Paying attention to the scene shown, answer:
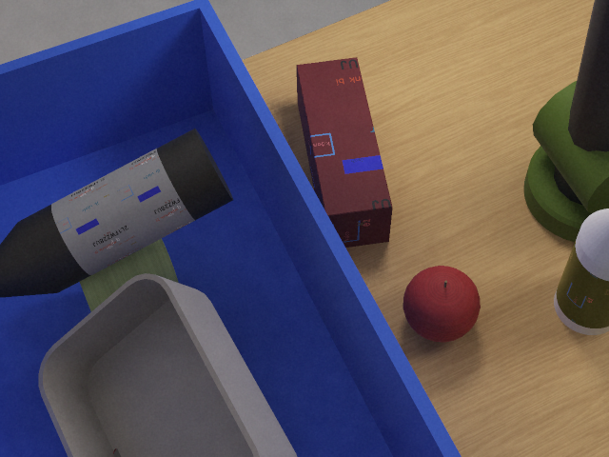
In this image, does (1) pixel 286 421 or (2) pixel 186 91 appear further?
(2) pixel 186 91

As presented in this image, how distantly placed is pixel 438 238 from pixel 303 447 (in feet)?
0.907

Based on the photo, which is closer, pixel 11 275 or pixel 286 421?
pixel 11 275

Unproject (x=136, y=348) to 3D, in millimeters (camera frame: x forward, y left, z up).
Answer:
(1023, 163, -117)

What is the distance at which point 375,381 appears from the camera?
960mm

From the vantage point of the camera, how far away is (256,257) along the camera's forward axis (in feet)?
3.691

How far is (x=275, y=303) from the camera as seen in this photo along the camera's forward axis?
43.12 inches

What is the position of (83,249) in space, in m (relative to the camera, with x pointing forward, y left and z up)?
(0.953, 0.200, -0.019)

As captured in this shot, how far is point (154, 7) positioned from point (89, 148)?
112.3 centimetres

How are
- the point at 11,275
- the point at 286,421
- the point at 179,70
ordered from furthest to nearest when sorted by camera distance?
the point at 179,70, the point at 286,421, the point at 11,275

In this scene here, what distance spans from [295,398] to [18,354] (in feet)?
0.934

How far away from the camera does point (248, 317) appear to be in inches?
42.79

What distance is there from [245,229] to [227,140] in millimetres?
123

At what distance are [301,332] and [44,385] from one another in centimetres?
26.0

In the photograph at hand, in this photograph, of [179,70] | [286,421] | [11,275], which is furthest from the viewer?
[179,70]

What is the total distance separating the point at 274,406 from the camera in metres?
1.035

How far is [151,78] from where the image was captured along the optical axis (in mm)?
1146

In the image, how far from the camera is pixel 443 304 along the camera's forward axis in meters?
1.019

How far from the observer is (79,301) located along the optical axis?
110.0 centimetres

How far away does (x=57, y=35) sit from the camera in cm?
220.8

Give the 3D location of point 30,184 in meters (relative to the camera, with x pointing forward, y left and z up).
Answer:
(1.180, 0.306, 0.049)

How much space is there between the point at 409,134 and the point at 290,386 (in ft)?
1.115

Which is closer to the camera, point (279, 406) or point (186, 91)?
point (279, 406)
